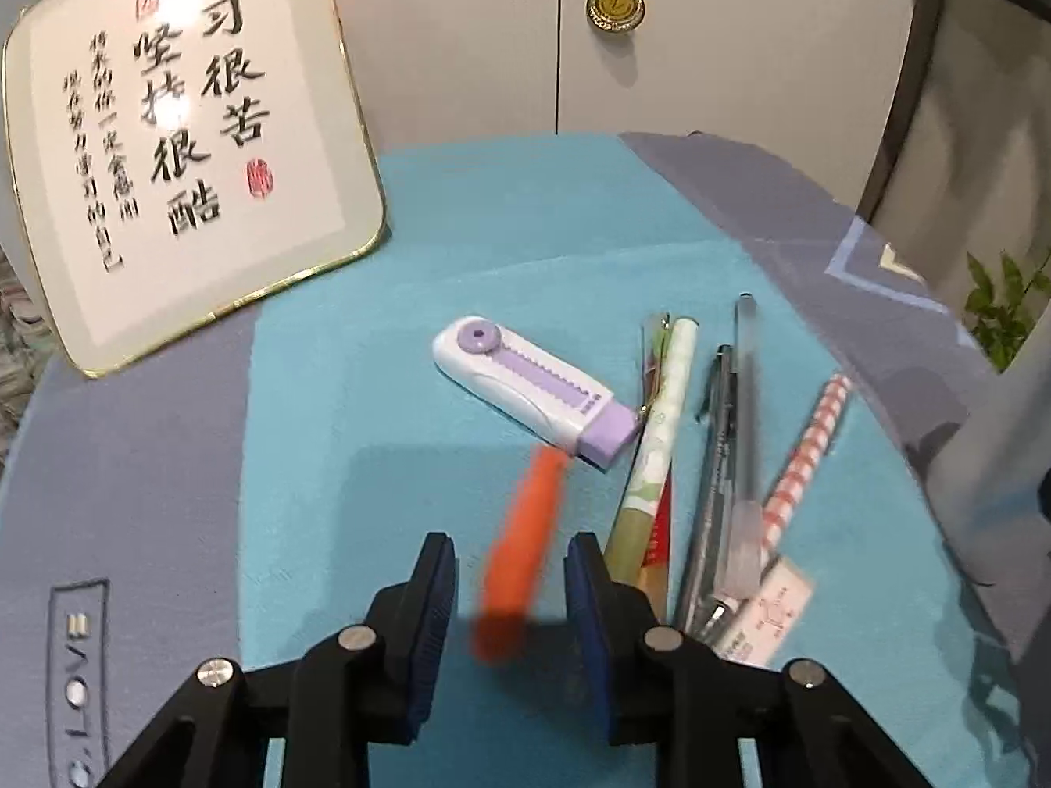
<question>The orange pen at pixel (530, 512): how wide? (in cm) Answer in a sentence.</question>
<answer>The orange pen at pixel (530, 512) measures 1.5 cm across.</answer>
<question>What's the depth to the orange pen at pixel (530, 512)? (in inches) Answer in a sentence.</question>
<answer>The camera sees the orange pen at pixel (530, 512) at a depth of 5.4 in.</answer>
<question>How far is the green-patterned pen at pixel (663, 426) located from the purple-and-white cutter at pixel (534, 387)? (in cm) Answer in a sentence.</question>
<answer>The estimated distance from the purple-and-white cutter at pixel (534, 387) to the green-patterned pen at pixel (663, 426) is 4.4 cm.</answer>
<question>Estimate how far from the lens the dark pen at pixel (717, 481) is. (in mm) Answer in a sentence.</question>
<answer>The dark pen at pixel (717, 481) has a depth from the camera of 145 mm.</answer>
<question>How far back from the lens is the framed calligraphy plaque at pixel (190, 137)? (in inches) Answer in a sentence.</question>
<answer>From the lens, the framed calligraphy plaque at pixel (190, 137) is about 6.1 in away.</answer>
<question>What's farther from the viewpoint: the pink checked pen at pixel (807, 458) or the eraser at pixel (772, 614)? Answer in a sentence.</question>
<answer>As for the pink checked pen at pixel (807, 458) and the eraser at pixel (772, 614), the farther away is the pink checked pen.</answer>
